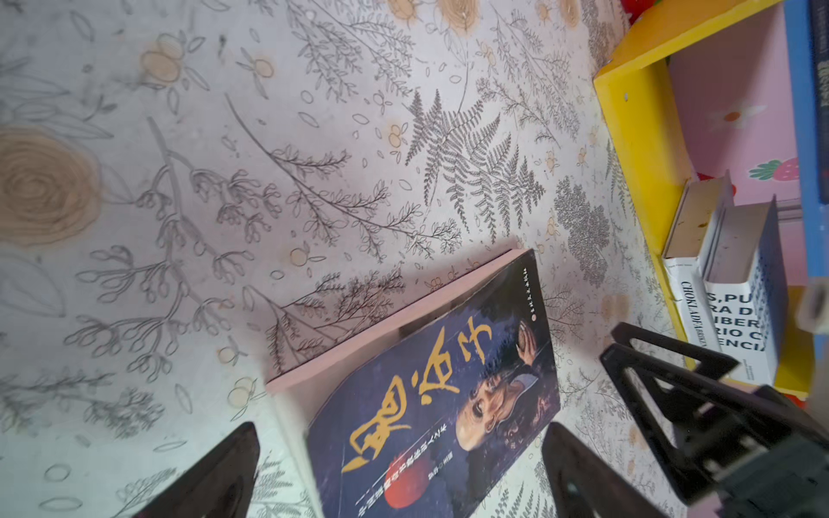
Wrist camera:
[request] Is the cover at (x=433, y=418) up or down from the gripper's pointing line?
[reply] Down.
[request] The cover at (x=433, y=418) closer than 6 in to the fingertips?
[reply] Yes.
